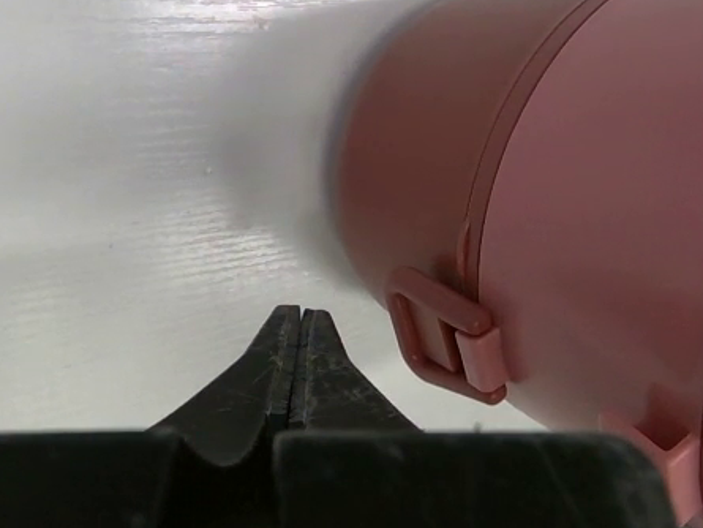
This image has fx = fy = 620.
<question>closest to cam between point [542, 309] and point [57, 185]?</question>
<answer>Closer: point [542, 309]</answer>
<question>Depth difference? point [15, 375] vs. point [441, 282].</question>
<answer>3.8 cm behind.</answer>
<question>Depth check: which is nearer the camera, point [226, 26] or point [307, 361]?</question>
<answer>Point [307, 361] sits closer.</answer>
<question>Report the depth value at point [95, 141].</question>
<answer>That's 19.3 cm.</answer>
